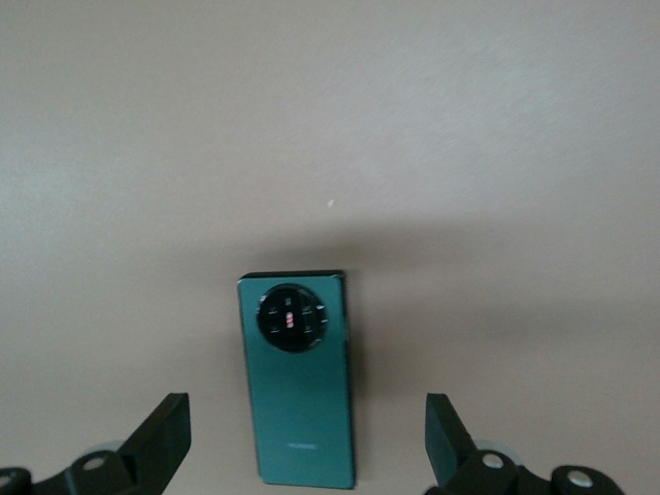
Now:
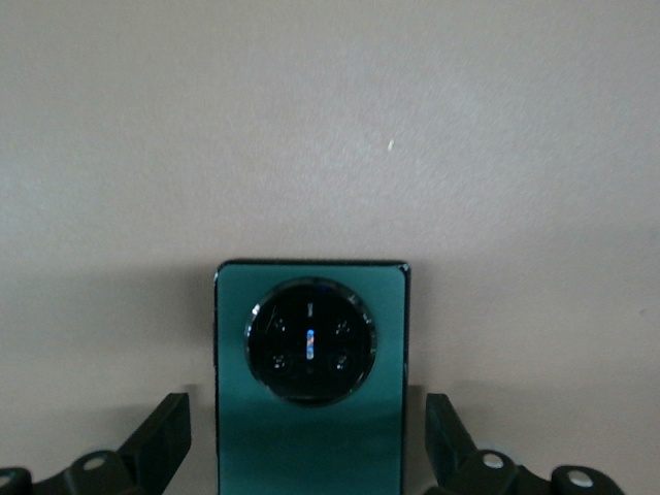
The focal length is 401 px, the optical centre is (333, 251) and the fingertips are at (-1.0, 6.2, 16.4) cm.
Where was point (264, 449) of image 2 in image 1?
[271, 375]
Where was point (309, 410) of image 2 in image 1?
[292, 355]
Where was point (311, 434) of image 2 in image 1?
[295, 368]
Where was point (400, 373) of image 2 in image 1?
[341, 336]
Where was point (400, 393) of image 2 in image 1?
[341, 349]
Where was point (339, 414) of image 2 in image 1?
[309, 358]
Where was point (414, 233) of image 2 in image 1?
[347, 254]
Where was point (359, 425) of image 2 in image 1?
[320, 364]
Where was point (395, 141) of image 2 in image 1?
[334, 201]
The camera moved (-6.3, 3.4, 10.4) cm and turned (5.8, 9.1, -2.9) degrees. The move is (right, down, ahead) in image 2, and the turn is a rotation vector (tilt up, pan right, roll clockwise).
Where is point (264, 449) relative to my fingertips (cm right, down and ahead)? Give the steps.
In image 1: (271, 375)
Lens distortion: small
Corrected for the turn = (271, 375) rotated by (-5.8, -9.1, 2.9) degrees = (192, 422)
Shift in x = 192 - 264 = -72 px
Pixels from centre = 192 - 333 = -141 px
Depth = (focal length * move right - pixels from centre * move ahead) / shift = (401 * (-6.3) - (-141) * 10.4) / (-72) = (-2526.3 - (-1466.4)) / (-72) = -1059.9 / (-72) = 14.7 cm
Right of the camera = (x - centre x) * depth / focal length = (264 - 333) * 14.7 / 401 = -2.5 cm
Down from the camera = (y - centre y) * depth / focal length = (449 - 251) * 14.7 / 401 = 7.3 cm
From the fingertips = (right, down, depth) - fingertips = (-2.5, 7.3, 14.7) - (-1.0, 6.2, 16.4) = (-1.5, 1.1, -1.7) cm
Would closing now pinch that exact spot? yes
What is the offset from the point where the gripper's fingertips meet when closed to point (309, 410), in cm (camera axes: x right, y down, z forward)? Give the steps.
In image 1: (292, 355)
Lens distortion: small
Corrected for the turn = (292, 355) rotated by (-5.8, -9.1, 2.9) degrees = (217, 400)
Shift in x = 217 - 309 = -92 px
Pixels from centre = 217 - 333 = -116 px
Depth = (focal length * move right - pixels from centre * move ahead) / shift = (401 * (-6.3) - (-116) * 10.4) / (-92) = (-2526.3 - (-1206.4)) / (-92) = -1319.9 / (-92) = 14.3 cm
Right of the camera = (x - centre x) * depth / focal length = (309 - 333) * 14.3 / 401 = -0.9 cm
Down from the camera = (y - centre y) * depth / focal length = (410 - 251) * 14.3 / 401 = 5.7 cm
From the fingertips = (right, down, depth) - fingertips = (-0.9, 5.7, 14.3) - (-1.0, 6.2, 16.4) = (0.1, -0.5, -2.1) cm
Would closing now pinch that exact spot? yes
